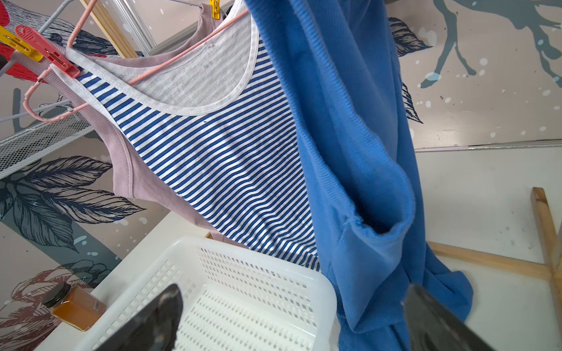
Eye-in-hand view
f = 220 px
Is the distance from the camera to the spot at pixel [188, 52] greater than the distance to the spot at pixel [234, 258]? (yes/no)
no
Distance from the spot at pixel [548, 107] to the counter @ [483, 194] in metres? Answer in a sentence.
From the counter @ [483, 194] to the spot at pixel [548, 107] it is 0.233 m.
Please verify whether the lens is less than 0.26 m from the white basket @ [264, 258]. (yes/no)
no
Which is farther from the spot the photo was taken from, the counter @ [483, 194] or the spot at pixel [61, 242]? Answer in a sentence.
Comparing the counter @ [483, 194] with the spot at pixel [61, 242], the object at greater depth is the spot at pixel [61, 242].
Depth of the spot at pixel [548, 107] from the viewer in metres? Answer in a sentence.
The spot at pixel [548, 107] appears at a camera distance of 0.412 m.
